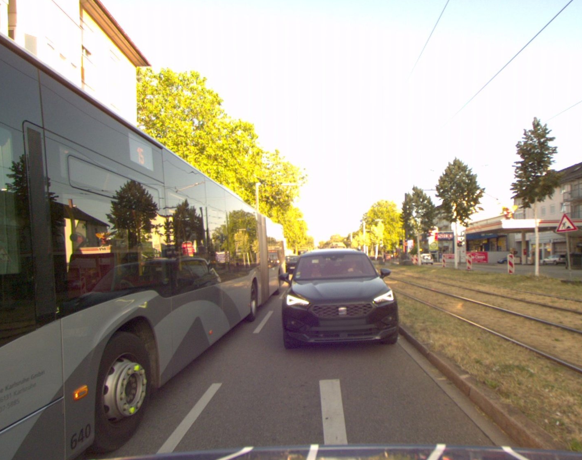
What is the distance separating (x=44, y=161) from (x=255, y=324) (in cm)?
723

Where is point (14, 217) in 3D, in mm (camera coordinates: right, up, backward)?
(-1516, 60, -2195)

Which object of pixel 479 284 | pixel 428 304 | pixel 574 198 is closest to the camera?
pixel 428 304

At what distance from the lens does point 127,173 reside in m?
3.49

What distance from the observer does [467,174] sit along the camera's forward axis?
85.9ft

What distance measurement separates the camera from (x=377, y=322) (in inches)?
215

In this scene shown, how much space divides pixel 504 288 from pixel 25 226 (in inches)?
657

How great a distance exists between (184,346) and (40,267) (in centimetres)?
246

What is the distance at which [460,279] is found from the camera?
65.0 ft

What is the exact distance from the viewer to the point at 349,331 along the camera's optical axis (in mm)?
5344

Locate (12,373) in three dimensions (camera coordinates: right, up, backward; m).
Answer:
(-1.46, -0.77, -2.04)

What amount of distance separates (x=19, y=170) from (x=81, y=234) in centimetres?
501

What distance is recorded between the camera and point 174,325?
4.19m

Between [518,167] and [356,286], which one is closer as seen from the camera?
[356,286]

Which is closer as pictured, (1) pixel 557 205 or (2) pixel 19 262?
(2) pixel 19 262

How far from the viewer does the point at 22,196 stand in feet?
7.31

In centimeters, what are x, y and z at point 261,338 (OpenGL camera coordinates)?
(-55, -224, -758)

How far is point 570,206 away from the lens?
50525mm

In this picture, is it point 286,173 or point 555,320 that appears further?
point 286,173

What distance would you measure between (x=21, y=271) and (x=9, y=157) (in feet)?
2.03

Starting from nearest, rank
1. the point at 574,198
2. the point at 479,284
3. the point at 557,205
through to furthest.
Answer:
the point at 479,284 < the point at 574,198 < the point at 557,205

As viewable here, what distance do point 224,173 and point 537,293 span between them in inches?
944

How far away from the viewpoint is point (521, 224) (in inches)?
1644
